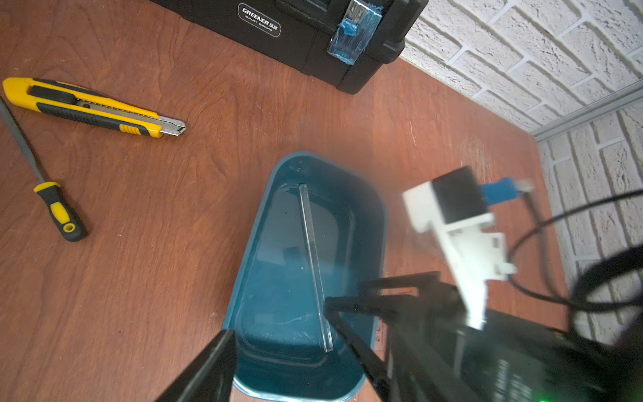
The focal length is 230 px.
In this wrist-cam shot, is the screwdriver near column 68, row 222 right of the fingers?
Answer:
no
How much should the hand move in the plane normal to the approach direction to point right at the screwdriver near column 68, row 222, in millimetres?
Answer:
To line the gripper up with the screwdriver near column 68, row 222 in its own frame, it should move 243 mm left and 26 mm down.
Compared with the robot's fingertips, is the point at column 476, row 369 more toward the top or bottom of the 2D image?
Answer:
The point at column 476, row 369 is nearer the bottom of the 2D image than the robot's fingertips.
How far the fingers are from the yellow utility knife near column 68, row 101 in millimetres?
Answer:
Around 338 mm to the yellow utility knife near column 68, row 101.
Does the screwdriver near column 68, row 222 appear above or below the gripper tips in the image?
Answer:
In the image, the screwdriver near column 68, row 222 is above the gripper tips.
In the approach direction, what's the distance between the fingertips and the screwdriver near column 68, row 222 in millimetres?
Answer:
Around 125 mm forward.
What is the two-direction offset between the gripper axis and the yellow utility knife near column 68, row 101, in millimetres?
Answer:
In the gripper's own frame, pointing the fingers straight at the yellow utility knife near column 68, row 101 calls for a shift of 265 mm left and 72 mm up.
